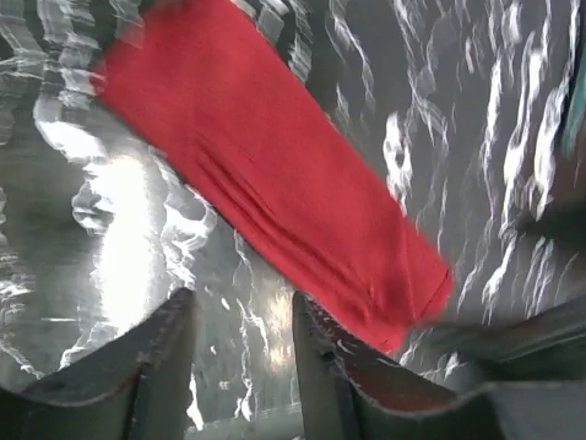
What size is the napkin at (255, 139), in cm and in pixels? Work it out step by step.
True size ≈ 25.9 cm
Endpoints: (140, 23), (434, 318)
Size in the image = √((434 - 140)² + (318 - 23)²) = 416 px
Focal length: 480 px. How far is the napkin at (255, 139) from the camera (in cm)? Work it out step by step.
Depth = focal length · true size / size in the image = 480 · 25.9 / 416 = 29.9 cm
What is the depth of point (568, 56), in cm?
40.5
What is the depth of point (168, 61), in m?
0.240
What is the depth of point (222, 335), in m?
0.300
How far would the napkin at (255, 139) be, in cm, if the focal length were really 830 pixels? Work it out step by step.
Depth = focal length · true size / size in the image = 830 · 25.9 / 416 = 51.7 cm
